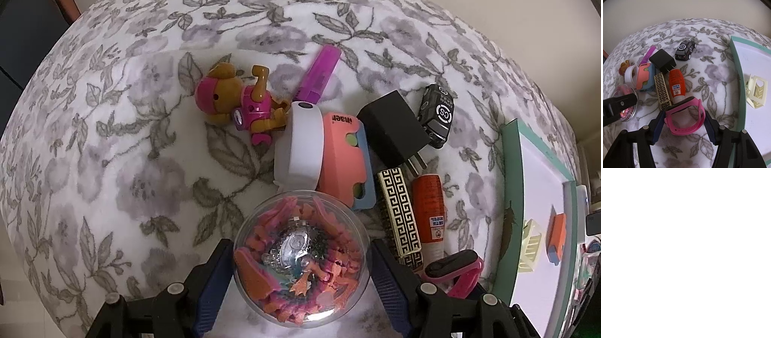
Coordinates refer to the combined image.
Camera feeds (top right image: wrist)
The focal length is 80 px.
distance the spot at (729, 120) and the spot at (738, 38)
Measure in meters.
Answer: 0.20 meters.
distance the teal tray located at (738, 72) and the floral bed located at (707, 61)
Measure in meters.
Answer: 0.07 meters.
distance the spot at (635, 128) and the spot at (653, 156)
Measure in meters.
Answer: 0.07 meters.
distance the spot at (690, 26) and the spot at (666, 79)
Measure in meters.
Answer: 0.24 meters.
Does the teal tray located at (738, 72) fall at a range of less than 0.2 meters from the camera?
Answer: Yes.
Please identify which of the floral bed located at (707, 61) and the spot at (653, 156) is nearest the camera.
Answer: The spot at (653, 156).
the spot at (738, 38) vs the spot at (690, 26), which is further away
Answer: The spot at (690, 26).
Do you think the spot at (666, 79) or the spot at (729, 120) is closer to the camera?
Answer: The spot at (729, 120).
